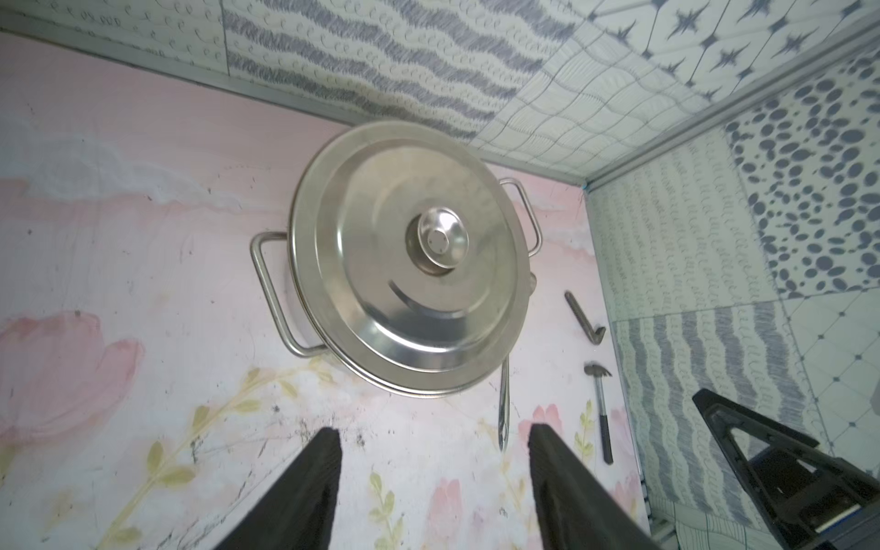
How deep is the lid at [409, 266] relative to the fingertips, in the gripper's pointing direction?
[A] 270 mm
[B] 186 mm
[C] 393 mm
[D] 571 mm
B
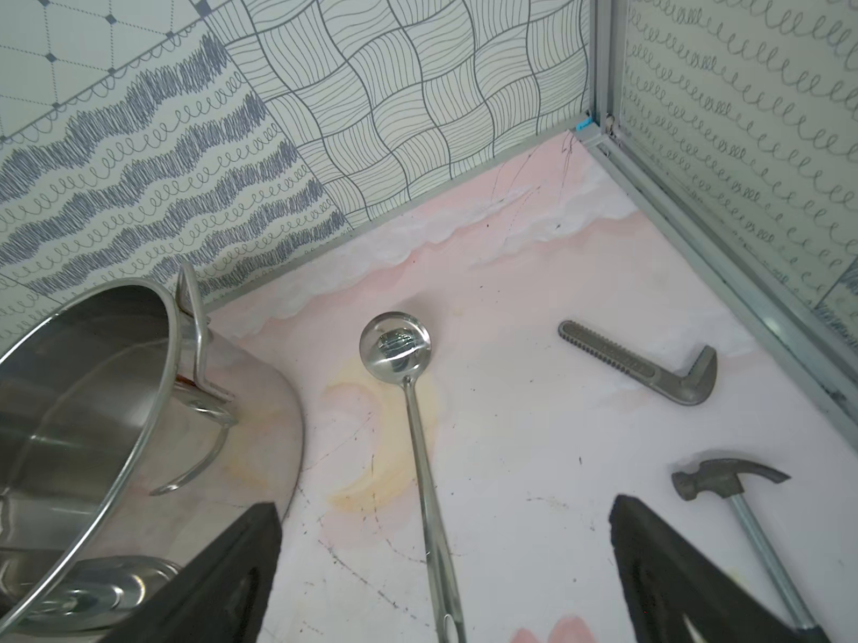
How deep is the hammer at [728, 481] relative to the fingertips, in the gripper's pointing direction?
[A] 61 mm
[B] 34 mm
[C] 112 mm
C
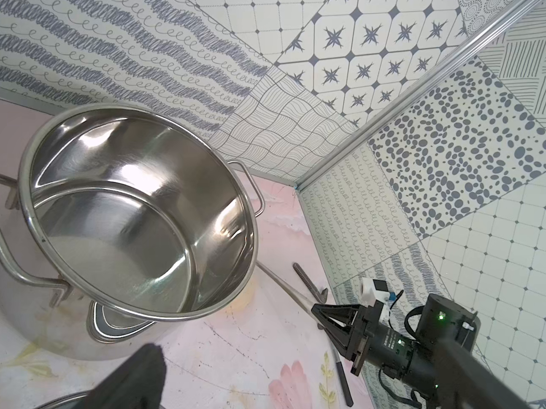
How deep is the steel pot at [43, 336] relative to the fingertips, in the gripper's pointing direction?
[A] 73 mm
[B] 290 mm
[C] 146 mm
C
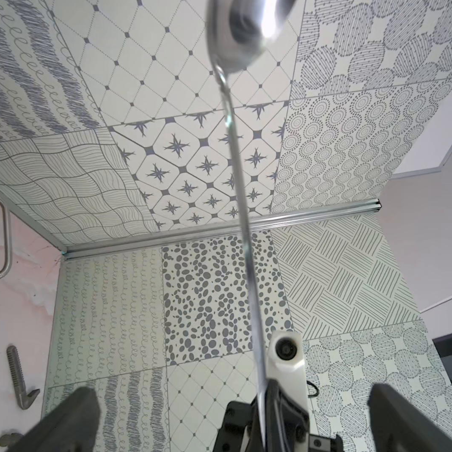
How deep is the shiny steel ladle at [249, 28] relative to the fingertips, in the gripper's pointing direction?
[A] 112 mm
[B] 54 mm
A
